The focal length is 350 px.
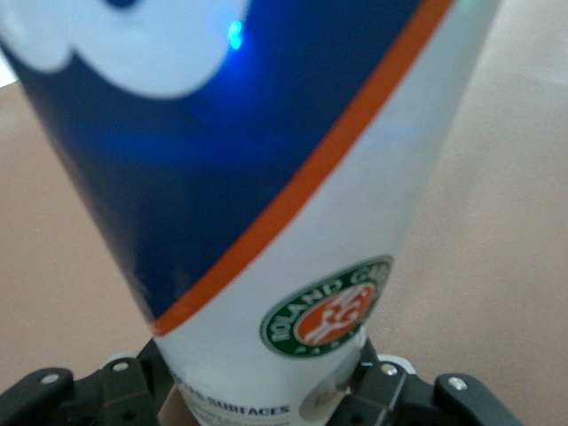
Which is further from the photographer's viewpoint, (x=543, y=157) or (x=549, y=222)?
(x=543, y=157)

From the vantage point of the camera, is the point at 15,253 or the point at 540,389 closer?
the point at 540,389

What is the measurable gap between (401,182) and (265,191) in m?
0.030

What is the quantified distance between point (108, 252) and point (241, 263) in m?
0.174

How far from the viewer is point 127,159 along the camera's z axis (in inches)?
2.56

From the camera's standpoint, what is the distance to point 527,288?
203 millimetres

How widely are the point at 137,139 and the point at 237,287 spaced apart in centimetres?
3.6

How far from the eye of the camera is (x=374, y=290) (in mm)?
91

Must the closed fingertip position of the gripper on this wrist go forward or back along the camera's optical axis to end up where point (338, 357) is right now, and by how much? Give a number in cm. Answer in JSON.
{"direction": "back", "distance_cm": 6.5}

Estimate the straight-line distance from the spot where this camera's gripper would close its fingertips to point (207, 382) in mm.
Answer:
71

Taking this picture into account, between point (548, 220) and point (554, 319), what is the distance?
0.082 m

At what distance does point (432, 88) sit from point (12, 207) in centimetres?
28.6

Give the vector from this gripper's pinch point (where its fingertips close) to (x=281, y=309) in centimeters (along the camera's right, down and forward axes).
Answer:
(0.9, -4.1, -8.7)

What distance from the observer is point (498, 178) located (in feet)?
0.882

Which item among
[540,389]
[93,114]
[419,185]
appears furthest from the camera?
[419,185]

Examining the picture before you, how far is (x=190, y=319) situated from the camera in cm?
8.2

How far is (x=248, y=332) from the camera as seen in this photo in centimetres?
8.1

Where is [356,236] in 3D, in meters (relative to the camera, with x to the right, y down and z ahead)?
(0.015, 0.004, 0.074)

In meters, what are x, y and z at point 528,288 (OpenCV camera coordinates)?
(0.144, 0.043, 0.203)

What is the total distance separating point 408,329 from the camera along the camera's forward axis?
0.185m

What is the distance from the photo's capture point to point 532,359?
0.576 ft

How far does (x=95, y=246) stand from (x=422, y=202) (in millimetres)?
223

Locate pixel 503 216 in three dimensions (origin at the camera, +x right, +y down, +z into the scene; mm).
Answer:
(154, -1, 242)

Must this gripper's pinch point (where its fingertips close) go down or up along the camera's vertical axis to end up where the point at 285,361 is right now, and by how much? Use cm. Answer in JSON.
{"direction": "up", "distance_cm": 2.5}

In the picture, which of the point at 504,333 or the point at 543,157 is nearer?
the point at 504,333

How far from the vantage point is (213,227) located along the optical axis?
2.71 inches

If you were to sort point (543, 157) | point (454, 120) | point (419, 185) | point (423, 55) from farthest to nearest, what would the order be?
point (454, 120) → point (543, 157) → point (419, 185) → point (423, 55)
